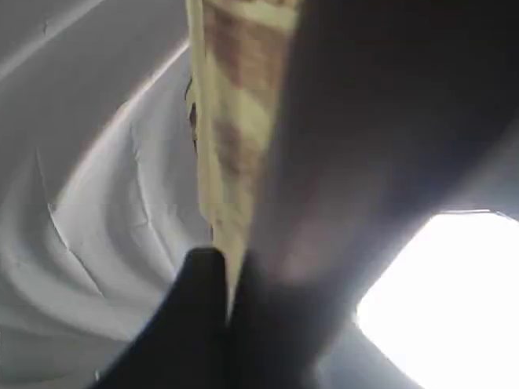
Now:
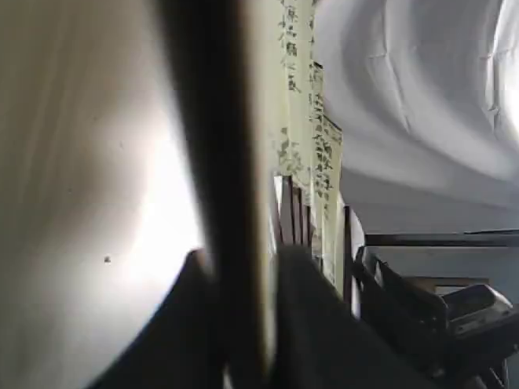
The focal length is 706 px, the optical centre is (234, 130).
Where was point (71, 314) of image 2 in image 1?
out of view
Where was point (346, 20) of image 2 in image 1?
[101, 194]
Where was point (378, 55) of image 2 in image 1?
[139, 222]
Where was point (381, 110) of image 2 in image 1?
[153, 276]
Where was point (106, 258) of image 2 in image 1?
out of view
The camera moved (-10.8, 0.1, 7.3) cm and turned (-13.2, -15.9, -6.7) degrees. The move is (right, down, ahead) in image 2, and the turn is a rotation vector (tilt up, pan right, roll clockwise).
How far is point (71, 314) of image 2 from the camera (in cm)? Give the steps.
Match in image 1: out of view, so can't triangulate
Depth by eye ≈ 28.9 cm
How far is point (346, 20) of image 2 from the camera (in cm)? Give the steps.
Match in image 1: (101, 194)
Lens distortion: small
Corrected for the turn = (101, 194) rotated by (13.2, 15.9, 6.7) degrees = (302, 26)
Parallax in x = 302 - 346 = -44 px
Pixels from centre = 302 - 234 = 68 px
Depth = (focal length * move right - pixels from centre * move ahead) / parallax = (706 * (-10.8) - 68 * 7.3) / (-44) = (-7624.8 - 496.4) / (-44) = -8121.2 / (-44) = 184.6 cm
